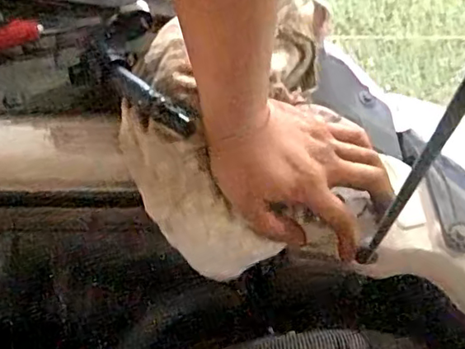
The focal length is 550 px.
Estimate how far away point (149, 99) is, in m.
0.48
